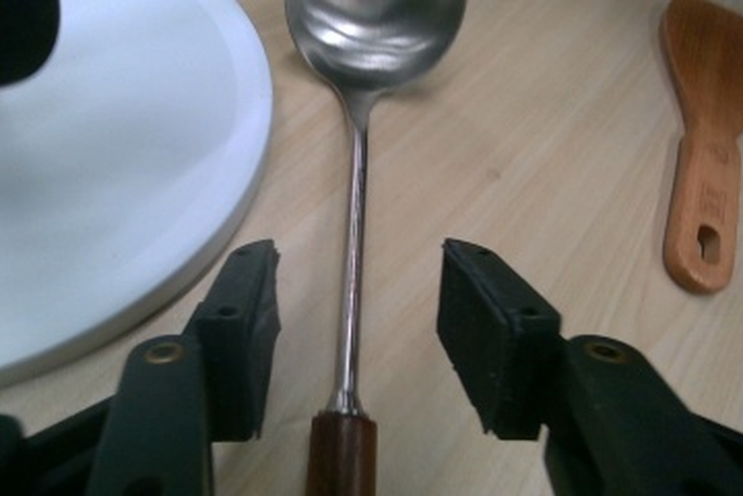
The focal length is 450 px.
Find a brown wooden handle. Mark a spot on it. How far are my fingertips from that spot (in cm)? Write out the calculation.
Where the fingertips would meet: at (357, 274), depth ≈ 11.2 cm
Brown wooden handle: at (341, 470), depth ≈ 11.0 cm
Ahead = object depth − fingertip depth = 11.0 − 11.2 = -0.2 cm
Right of the fingertips ≈ -0.4 cm
Down from the fingertips ≈ 4.8 cm
Distance = √(ahead² + right² + down²) = √((-0.2)² + (-0.4)² + 4.8²) = 4.8 cm
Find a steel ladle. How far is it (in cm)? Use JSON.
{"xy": [372, 42], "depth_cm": 17.2}
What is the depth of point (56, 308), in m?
0.113
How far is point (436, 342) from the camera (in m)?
0.141
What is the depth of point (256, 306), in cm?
7.7
